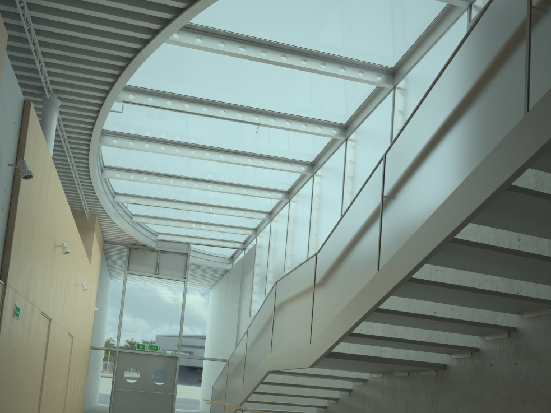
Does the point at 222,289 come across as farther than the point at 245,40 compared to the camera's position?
Yes

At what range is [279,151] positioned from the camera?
10663 millimetres

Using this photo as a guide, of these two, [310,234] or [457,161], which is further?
[310,234]

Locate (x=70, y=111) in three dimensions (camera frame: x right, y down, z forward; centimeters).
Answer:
(-328, -144, 838)

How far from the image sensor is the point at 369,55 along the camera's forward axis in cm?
779

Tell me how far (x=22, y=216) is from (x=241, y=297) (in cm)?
1132

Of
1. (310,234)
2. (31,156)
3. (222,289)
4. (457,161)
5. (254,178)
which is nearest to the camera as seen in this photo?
(457,161)

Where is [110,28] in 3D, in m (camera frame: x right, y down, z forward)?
(-1.97, -2.03, 6.57)

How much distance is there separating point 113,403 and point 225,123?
992 cm

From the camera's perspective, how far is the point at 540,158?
275cm

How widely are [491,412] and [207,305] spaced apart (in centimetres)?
1293

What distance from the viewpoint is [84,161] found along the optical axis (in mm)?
10161

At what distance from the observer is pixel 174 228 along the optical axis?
1608 centimetres

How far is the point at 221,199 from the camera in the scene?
13397mm

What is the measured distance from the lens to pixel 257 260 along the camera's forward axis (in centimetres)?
1511

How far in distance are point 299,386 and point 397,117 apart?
168 inches

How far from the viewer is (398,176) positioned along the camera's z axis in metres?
3.84

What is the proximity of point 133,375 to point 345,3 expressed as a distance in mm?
12420

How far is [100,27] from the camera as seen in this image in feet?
21.5

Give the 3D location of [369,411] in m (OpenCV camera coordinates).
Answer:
(1.36, 2.85, 6.32)

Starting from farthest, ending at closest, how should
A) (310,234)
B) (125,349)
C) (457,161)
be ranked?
(125,349), (310,234), (457,161)

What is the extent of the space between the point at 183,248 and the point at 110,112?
312 inches

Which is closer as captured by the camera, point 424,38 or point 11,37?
point 11,37
